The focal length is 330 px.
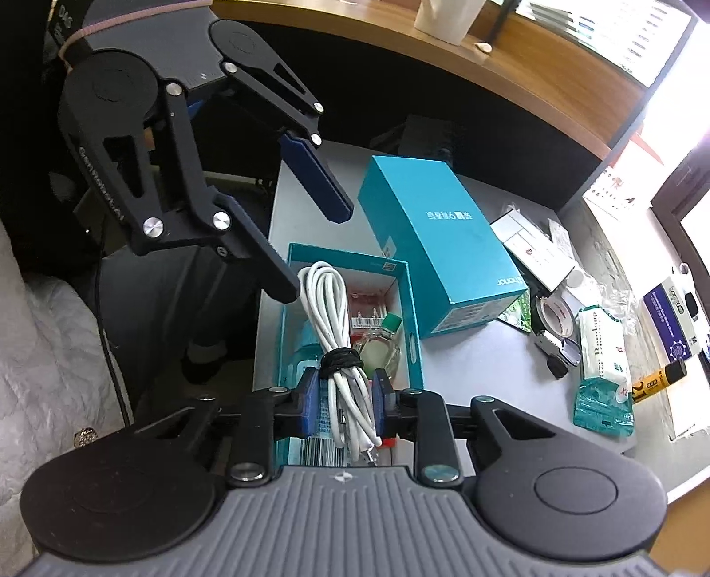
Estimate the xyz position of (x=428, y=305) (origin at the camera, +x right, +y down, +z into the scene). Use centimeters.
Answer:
(6.6, 0.6, 25.4)

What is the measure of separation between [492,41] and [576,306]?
76.0cm

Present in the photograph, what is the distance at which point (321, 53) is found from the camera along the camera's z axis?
0.301 m

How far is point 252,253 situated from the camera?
13.4 centimetres

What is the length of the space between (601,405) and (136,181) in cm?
43.5

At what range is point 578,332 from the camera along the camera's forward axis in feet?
1.053

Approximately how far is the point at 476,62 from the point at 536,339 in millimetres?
328

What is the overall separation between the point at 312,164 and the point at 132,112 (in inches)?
3.91

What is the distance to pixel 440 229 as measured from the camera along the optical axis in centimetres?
26.8

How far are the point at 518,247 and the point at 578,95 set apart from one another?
38.6cm

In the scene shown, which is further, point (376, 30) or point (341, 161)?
point (341, 161)

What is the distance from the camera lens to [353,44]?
29.3 cm

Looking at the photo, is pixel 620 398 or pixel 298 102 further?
pixel 620 398

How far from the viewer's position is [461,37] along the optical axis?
32.6 centimetres

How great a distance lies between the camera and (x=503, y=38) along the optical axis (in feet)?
1.942

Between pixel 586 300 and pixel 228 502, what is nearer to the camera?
pixel 228 502

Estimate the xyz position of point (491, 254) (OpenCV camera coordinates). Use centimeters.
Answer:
(12.8, -3.7, 26.7)

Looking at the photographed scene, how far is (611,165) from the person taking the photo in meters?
0.388

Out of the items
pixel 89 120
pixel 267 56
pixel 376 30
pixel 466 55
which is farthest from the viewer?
pixel 466 55

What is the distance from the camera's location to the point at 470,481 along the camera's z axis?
54 millimetres

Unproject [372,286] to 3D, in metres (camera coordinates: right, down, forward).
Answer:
(0.022, -0.008, 0.253)

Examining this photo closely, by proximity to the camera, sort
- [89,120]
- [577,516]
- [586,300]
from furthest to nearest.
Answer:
[586,300], [89,120], [577,516]

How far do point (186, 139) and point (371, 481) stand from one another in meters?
0.137
